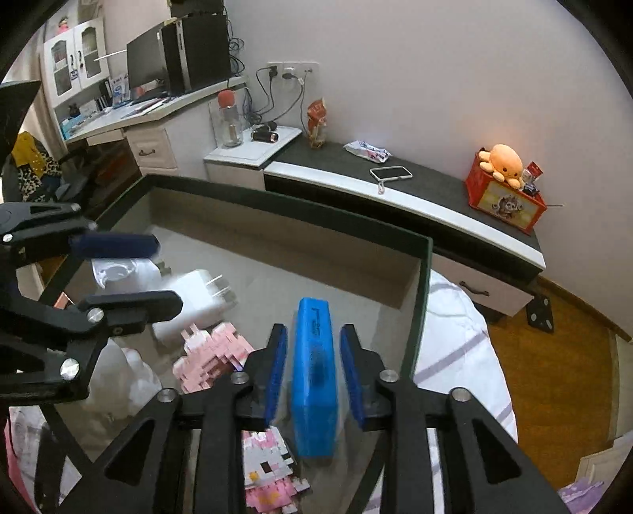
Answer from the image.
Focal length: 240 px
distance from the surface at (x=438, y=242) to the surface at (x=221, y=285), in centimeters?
Around 80.2cm
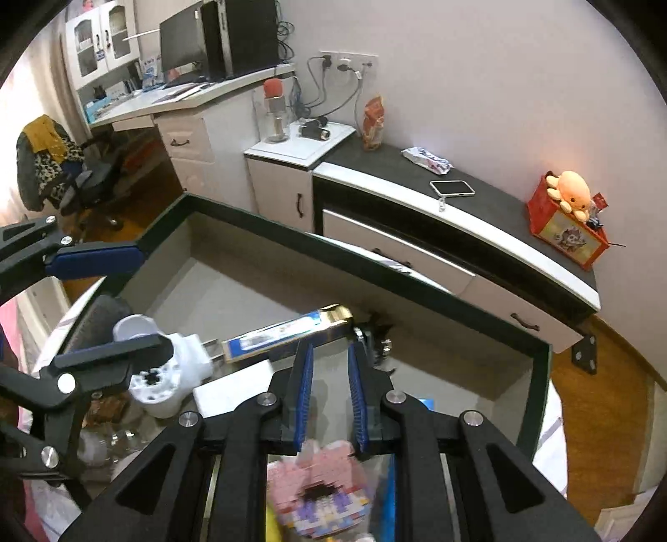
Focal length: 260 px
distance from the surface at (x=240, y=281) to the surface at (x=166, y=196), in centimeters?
Around 172.6cm
